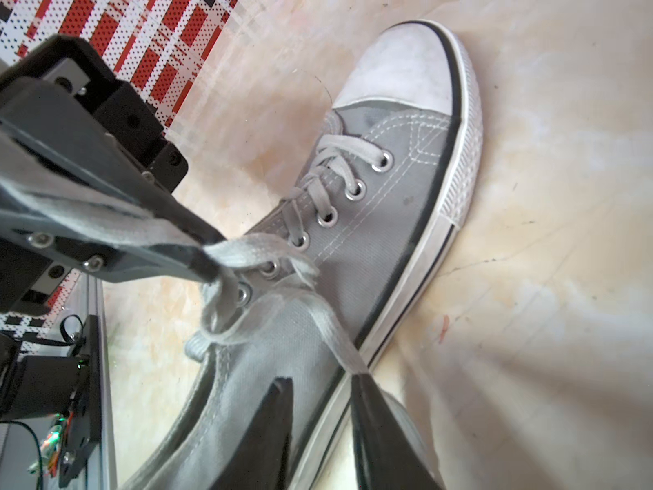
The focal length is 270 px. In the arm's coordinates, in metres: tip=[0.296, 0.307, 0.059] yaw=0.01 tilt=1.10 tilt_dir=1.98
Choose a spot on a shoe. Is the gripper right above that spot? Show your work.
Shoe: pixel (381, 203)
Where the gripper would land: (343, 398)
Error right in the picture ≈ 0.028 m
Error up in the picture ≈ 0.068 m
Picture right, in the arm's axes = (cos(yaw), sin(yaw)) = (cos(0.01), sin(0.01)) = (1.000, 0.010)
Picture up, in the arm's axes = (-sin(yaw), cos(yaw)) = (-0.010, 1.000)
Move = error right * picture right + error up * picture up = 0.028 * (1.000, 0.010) + 0.068 * (-0.010, 1.000) = (0.027, 0.068) m
New position = tip + move = (0.296, 0.307) + (0.027, 0.068) = (0.323, 0.375) m
Length of the move = sqrt(0.027^2 + 0.068^2) = 0.073 m
Lined up (within 0.02 m)? 0.073 >= 0.02, so no
